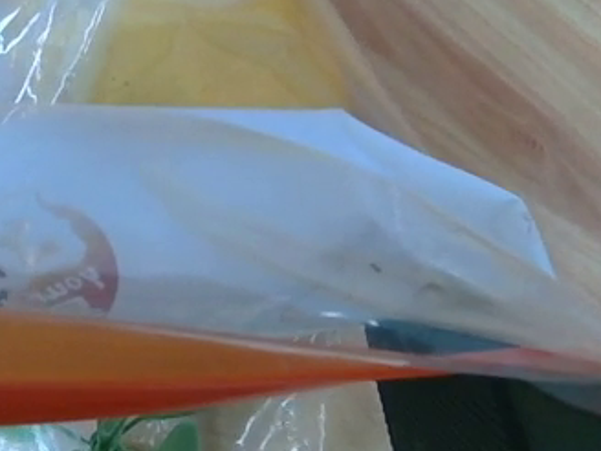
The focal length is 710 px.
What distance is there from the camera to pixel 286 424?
18.5 cm

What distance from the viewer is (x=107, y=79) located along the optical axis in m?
0.172

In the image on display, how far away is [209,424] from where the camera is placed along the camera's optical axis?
18.4 cm

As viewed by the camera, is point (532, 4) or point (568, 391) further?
point (532, 4)

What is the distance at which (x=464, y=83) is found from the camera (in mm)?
172

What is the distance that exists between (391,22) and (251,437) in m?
0.109

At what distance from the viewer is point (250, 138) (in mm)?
170

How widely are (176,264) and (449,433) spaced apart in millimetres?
87

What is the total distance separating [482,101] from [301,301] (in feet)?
0.208

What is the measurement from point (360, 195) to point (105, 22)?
0.248 ft

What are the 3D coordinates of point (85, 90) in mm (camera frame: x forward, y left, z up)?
(173, 54, 34)

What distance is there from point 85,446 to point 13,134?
8.2 cm

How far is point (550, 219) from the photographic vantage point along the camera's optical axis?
175 mm

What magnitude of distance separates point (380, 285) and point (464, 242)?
0.120 feet

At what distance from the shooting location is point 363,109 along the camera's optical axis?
17.2 cm

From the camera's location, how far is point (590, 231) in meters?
0.175

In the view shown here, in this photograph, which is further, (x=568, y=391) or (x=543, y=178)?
(x=543, y=178)

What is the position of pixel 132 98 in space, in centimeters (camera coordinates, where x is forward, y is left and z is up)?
(17.1, 4.2, 3.2)

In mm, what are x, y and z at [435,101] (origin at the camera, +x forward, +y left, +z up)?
(174, -31, 30)

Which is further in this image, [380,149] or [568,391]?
[380,149]

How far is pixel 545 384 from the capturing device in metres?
0.090
